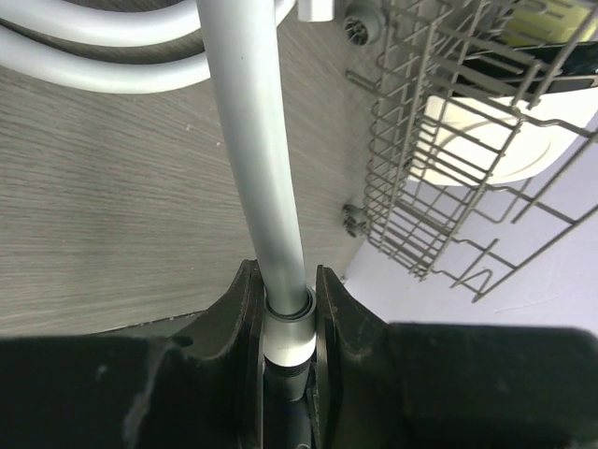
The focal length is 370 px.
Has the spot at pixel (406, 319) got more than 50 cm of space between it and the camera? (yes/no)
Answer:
Yes
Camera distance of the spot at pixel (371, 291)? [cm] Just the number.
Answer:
86.8
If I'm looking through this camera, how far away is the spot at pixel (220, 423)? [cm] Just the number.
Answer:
6.6
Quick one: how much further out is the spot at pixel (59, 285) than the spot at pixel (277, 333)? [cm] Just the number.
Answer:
9.9
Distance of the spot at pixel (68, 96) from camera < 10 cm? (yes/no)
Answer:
No
